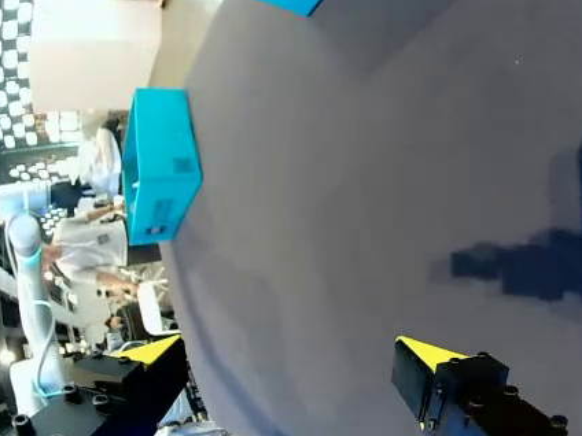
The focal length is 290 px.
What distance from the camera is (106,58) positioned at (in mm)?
3972

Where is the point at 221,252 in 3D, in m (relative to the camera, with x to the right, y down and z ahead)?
(-0.137, 0.068, 0.556)

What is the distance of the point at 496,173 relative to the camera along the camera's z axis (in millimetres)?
171

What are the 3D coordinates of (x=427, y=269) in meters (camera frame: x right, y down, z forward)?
(0.116, 0.042, 0.224)

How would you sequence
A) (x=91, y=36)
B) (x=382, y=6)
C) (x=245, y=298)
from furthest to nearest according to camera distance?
(x=91, y=36)
(x=245, y=298)
(x=382, y=6)

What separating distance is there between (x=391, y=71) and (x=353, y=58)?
0.176 feet

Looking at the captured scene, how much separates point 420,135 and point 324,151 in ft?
0.385

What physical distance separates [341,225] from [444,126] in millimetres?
148

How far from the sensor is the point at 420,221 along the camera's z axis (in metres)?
0.227

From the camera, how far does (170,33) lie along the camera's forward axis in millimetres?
3797

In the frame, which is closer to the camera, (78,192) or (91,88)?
(78,192)

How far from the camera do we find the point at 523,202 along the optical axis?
0.508ft

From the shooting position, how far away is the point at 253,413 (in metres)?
0.532

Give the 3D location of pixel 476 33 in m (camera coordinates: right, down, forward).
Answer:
(0.147, -0.151, 0.160)

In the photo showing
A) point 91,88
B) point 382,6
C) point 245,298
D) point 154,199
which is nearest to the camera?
point 382,6

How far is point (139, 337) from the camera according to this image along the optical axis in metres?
2.473

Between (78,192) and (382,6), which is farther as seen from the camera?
(78,192)

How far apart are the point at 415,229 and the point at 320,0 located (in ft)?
0.976

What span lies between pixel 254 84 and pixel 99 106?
6.192m

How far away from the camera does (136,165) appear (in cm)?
87.7

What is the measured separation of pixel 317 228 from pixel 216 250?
31.4 cm

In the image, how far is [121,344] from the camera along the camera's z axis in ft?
9.409

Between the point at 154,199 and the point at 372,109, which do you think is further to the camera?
the point at 154,199
